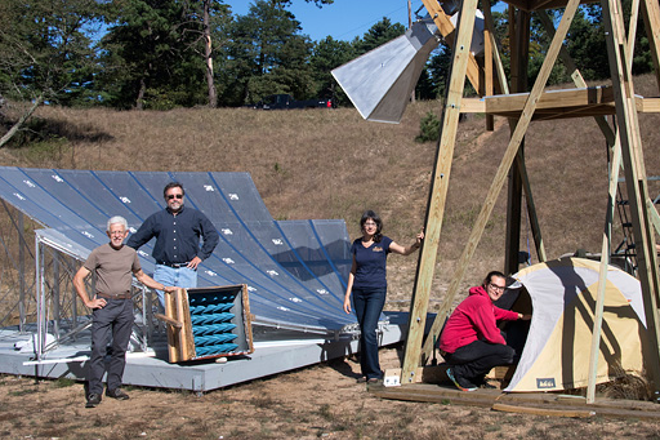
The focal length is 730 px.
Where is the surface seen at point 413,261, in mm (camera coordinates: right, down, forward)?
(1916, 946, 16719)

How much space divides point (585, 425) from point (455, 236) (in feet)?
44.6

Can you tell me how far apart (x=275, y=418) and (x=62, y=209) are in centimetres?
354

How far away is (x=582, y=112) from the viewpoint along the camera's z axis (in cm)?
710

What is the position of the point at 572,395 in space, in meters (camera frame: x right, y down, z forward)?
(1.95, 1.41, 5.80)

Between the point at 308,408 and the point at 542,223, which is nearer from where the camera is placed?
the point at 308,408

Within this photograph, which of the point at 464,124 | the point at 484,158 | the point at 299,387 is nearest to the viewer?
the point at 299,387

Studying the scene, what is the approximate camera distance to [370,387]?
6.39 m

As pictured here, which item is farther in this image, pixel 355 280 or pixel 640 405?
pixel 355 280

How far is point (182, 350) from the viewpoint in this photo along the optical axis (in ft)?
21.0

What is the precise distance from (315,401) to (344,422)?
0.74 meters

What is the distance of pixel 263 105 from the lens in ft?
157

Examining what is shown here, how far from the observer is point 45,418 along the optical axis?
575cm

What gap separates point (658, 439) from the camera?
4.61 m

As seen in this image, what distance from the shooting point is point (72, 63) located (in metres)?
28.6

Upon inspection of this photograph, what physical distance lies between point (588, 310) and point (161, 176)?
539cm

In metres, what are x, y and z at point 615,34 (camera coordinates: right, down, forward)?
(2.29, -1.49, 5.65)

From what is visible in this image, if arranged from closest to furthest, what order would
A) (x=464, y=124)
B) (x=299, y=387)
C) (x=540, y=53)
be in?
(x=299, y=387), (x=464, y=124), (x=540, y=53)

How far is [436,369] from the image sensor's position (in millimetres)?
6588

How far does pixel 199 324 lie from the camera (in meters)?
6.75

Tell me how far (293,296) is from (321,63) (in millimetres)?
55869

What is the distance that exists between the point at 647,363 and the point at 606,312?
52cm
